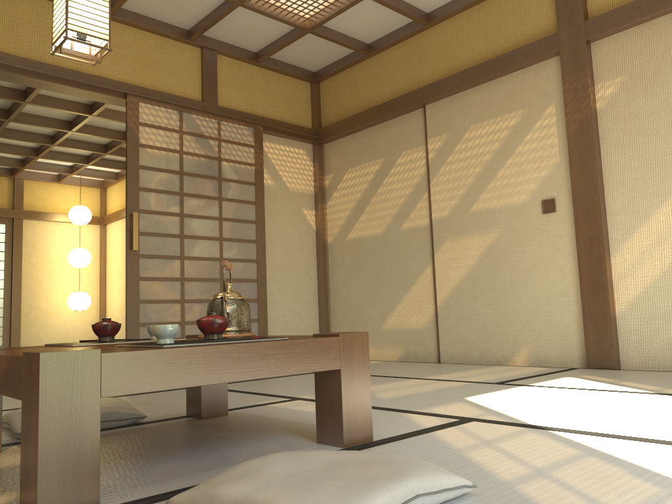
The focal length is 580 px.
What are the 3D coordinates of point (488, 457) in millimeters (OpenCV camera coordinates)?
(422, 567, 1610)

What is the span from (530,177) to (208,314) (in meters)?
3.23

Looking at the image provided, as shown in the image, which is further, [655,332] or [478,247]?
[478,247]

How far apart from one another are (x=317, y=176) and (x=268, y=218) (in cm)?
77

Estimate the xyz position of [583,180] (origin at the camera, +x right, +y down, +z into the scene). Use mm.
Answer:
(1680, -483, 3946)

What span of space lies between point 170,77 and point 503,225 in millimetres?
3091

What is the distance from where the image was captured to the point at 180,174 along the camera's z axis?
4.92 meters

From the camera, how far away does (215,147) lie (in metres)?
5.19

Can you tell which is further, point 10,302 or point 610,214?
point 10,302

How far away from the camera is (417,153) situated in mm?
5186

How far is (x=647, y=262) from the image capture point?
3.69 meters

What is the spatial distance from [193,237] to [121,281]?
549 centimetres

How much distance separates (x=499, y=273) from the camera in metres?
4.49

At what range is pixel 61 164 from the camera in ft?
30.7

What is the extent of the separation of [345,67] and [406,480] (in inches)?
206

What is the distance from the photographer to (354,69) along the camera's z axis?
228 inches

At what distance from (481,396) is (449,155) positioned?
8.51 ft

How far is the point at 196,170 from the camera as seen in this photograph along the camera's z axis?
503 centimetres

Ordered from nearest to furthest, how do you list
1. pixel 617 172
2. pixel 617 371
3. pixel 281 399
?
pixel 281 399 → pixel 617 371 → pixel 617 172

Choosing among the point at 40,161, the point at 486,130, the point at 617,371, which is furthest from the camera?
the point at 40,161

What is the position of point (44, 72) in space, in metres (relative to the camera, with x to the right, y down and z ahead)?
(-2.12, -1.31, 4.24)

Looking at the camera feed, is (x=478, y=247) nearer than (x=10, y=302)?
Yes

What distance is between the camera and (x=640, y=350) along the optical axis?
3701mm
